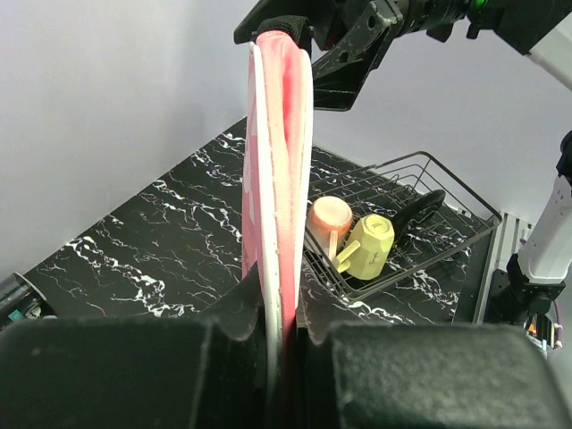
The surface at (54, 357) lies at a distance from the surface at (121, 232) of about 29.1 inches.
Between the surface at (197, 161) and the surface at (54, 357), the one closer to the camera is the surface at (54, 357).
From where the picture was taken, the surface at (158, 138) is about 29.8 inches away.
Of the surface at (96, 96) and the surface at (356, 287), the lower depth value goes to the surface at (96, 96).
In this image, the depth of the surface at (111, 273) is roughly 25.2 inches.
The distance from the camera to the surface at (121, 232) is 27.6 inches.
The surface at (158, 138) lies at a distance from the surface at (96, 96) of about 7.5 inches.
